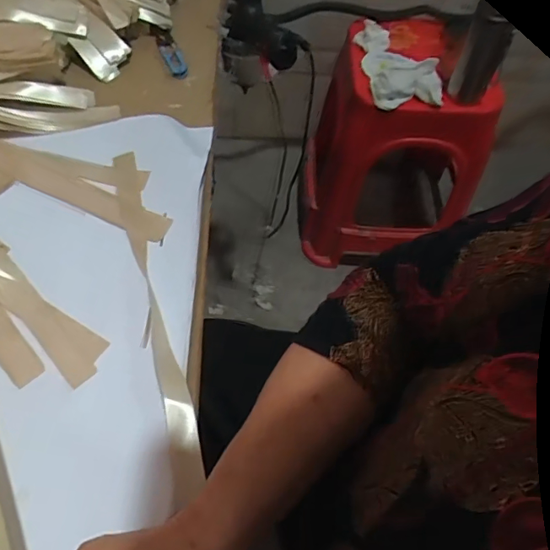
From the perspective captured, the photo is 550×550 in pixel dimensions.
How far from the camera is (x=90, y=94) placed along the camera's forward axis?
622 millimetres

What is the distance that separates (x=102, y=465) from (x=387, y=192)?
1219mm

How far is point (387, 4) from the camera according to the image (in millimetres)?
1538

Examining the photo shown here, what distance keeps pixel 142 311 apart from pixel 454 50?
943mm

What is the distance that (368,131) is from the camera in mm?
1001

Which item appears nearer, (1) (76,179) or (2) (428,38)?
(1) (76,179)

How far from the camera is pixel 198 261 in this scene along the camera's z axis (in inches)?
19.79

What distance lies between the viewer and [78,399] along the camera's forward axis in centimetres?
41.6

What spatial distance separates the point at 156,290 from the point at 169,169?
0.478 ft

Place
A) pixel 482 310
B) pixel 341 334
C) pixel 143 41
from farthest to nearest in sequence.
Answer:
1. pixel 143 41
2. pixel 341 334
3. pixel 482 310

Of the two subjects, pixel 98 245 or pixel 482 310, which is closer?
pixel 482 310

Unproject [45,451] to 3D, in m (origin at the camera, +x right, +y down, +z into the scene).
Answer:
(-0.176, 0.136, 0.388)

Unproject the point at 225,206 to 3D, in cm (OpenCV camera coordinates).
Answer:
(-16.8, -23.4, 171.6)

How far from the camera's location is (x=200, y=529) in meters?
0.296

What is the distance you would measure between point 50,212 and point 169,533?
0.356 metres

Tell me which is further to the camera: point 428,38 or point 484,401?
point 428,38

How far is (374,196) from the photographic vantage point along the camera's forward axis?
144.4 centimetres

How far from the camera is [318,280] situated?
4.471ft

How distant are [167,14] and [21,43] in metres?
0.199

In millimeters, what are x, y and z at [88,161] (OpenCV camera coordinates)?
(-213, -130, 575)

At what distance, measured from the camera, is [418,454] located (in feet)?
0.969

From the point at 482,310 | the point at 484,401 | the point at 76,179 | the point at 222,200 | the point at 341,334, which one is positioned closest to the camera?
the point at 484,401

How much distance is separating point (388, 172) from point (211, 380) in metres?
0.998
